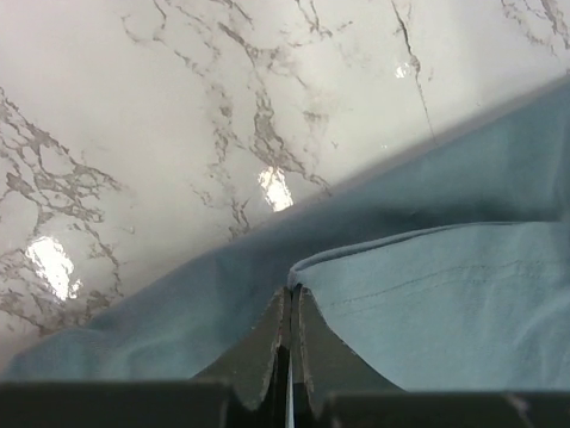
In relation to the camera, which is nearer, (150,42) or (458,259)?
(150,42)

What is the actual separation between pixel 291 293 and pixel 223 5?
0.11 metres

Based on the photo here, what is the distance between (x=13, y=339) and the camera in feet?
0.55

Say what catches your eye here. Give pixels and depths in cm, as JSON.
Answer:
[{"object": "shirt", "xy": [469, 299], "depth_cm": 20.9}]

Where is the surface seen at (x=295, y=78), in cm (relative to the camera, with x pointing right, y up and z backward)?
(0.4, 5.3, -18.6)

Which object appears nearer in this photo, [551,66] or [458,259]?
[458,259]

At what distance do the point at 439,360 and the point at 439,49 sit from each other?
0.460 feet

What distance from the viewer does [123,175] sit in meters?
0.17

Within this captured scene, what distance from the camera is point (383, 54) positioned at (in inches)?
7.73

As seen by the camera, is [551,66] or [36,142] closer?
[36,142]

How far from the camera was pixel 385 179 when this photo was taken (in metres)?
0.20

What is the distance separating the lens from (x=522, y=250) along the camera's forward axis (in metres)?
0.21

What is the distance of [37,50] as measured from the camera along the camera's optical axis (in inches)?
6.16

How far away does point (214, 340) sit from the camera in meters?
0.18

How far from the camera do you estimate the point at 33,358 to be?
158 millimetres

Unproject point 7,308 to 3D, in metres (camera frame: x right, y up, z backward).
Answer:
(-0.098, -0.033, -0.164)

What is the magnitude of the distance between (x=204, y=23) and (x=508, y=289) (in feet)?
0.58

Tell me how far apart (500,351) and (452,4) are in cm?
16.3
